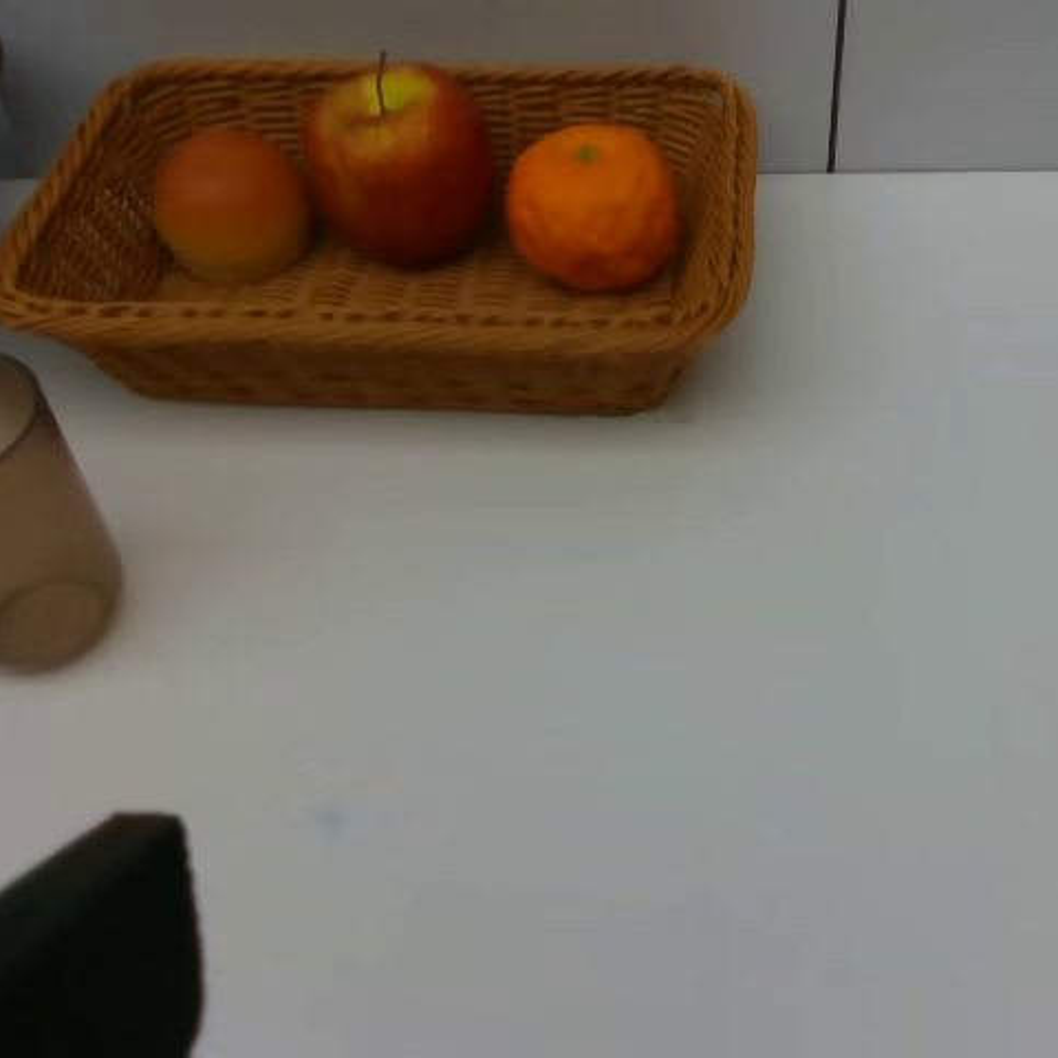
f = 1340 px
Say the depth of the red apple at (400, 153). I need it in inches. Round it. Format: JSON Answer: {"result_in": 22}
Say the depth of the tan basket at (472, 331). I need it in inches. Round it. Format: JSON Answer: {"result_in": 20}
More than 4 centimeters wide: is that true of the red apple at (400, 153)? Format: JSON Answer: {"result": true}
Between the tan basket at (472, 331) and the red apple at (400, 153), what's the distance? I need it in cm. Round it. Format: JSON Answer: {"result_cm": 11}
